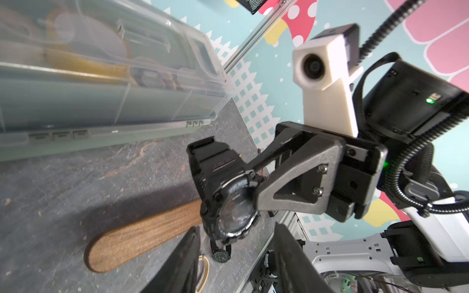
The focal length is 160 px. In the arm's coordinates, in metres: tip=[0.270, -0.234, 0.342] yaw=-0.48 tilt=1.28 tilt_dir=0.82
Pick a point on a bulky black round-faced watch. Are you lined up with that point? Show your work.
Bulky black round-faced watch: at (236, 210)
Going straight down, the gripper lands at: (211, 242)
Gap right in the image ~ 0.009 m
Gap up in the image ~ 0.018 m
Image right, in the arm's axes = (cos(yaw), sin(yaw)) = (cos(-0.48), sin(-0.48)) = (0.887, -0.462)
Image up, in the arm's axes = (-sin(yaw), cos(yaw)) = (0.462, 0.887)
Move = gap right * image right + gap up * image up = 0.009 * (0.887, -0.462) + 0.018 * (0.462, 0.887) = (0.016, 0.012) m
Goal = tip + move = (0.270, -0.234) + (0.016, 0.012) = (0.286, -0.222) m
Length of the move = sqrt(0.016**2 + 0.012**2) = 0.02000 m
Lined up (within 0.02 m)? 0.02000 >= 0.02, so no
